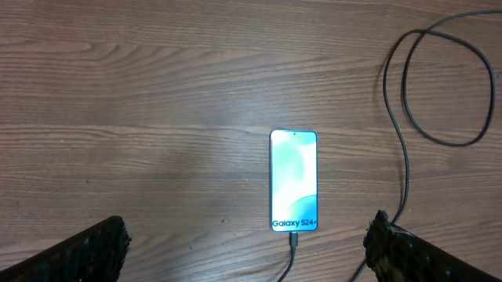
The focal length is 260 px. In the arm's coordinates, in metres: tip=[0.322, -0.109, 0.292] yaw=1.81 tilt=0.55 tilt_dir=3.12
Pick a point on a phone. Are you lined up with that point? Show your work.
Phone: at (292, 180)
Where the gripper would land: (219, 176)
Gap right in the image ≈ 0.114 m
Gap up in the image ≈ -0.005 m
Image right, in the arm's axes = (cos(yaw), sin(yaw)) = (cos(1.81), sin(1.81)) = (-0.237, 0.972)
Image up, in the arm's axes = (-sin(yaw), cos(yaw)) = (-0.972, -0.237)
Move = gap right × image right + gap up × image up = 0.114 × (-0.237, 0.972) + (-0.005) × (-0.972, -0.237) = (-0.022, 0.112) m
Target = tip + move = (0.322, -0.109) + (-0.022, 0.112) = (0.300, 0.003) m
Length of the move = √((-0.022)² + 0.112²) = 0.114 m
Lined up (within 0.02 m)? 0.114 ≥ 0.02, so no
